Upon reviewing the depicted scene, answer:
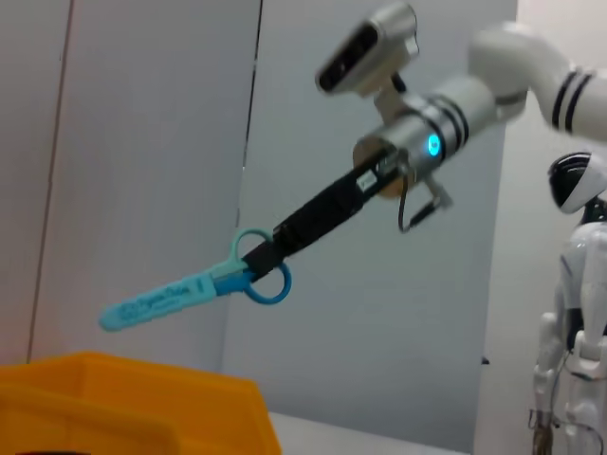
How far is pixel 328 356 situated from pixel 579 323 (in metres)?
1.272

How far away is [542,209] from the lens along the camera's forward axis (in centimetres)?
249.3

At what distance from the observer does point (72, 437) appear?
0.416 m

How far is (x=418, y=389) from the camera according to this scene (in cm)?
86.6

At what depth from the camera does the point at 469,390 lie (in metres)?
0.863

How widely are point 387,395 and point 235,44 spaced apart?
56.8cm

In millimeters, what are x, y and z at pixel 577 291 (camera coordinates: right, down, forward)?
(899, 198, 1871)

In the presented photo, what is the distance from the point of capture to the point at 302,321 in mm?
890

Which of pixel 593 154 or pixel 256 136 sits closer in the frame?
pixel 256 136

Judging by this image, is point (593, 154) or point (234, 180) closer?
point (234, 180)

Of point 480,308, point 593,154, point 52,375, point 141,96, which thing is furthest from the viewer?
point 593,154

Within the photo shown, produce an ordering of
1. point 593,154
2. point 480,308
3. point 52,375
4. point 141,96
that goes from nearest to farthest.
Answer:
point 52,375, point 141,96, point 480,308, point 593,154

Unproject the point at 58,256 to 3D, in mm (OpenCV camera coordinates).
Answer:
(-225, 25, 550)

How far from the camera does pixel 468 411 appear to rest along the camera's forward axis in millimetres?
863

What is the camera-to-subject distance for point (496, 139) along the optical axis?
2.876 feet

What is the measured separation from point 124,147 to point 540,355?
1.987 m

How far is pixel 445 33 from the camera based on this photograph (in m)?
0.887

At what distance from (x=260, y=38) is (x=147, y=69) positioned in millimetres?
312

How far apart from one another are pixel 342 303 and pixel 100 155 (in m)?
0.440

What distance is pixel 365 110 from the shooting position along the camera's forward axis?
2.918 feet

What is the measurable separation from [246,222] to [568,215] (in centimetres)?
198.2

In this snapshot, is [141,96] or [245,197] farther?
[245,197]

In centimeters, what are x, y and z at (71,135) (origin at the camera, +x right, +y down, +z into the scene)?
(-21.3, -9.0, 55.0)
